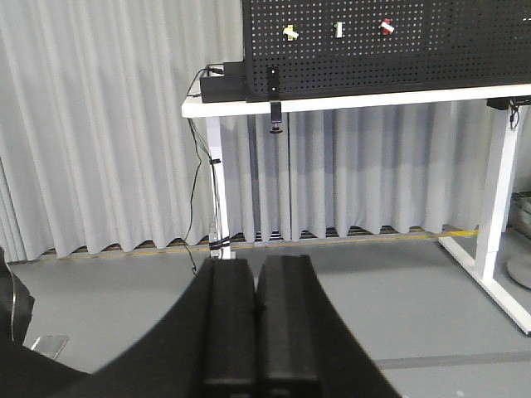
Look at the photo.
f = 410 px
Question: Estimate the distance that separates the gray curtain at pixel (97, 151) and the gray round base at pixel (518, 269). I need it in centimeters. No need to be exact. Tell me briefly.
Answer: Roughly 192 cm in a straight line.

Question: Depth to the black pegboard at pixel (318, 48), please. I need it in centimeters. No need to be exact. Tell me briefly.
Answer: About 109 cm.

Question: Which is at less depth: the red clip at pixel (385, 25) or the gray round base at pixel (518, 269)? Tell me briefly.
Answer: Should be the red clip.

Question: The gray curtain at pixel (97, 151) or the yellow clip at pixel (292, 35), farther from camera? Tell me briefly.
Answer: The gray curtain sits farther back.

